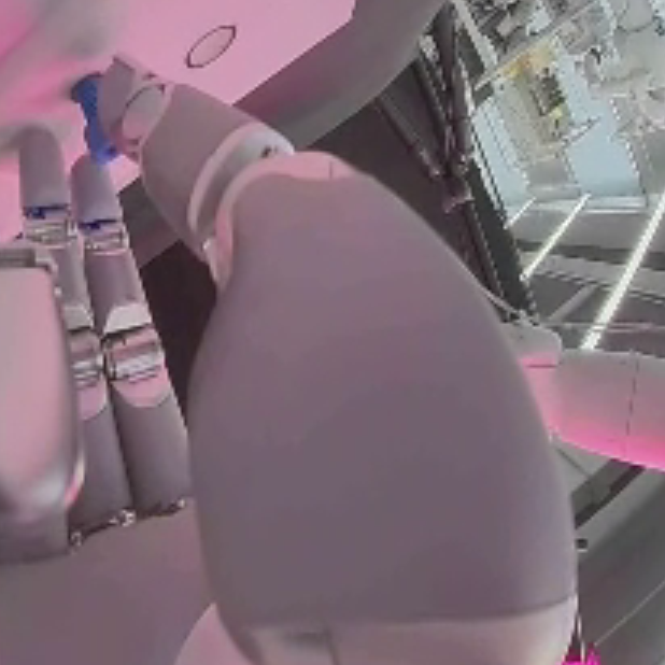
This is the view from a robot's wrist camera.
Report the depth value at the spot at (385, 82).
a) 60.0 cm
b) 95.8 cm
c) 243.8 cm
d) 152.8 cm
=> a
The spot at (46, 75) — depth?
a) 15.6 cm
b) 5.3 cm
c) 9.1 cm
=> c
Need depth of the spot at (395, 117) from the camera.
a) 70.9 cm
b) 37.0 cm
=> a
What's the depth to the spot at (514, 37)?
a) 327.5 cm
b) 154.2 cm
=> a
